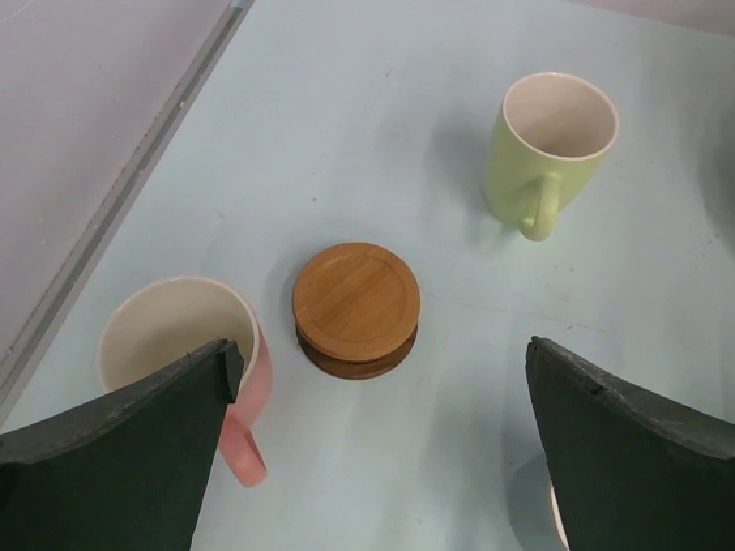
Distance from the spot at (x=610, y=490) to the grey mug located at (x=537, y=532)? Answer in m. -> about 0.193 m
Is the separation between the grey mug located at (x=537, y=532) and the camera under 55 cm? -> yes
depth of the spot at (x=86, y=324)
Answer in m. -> about 0.382 m
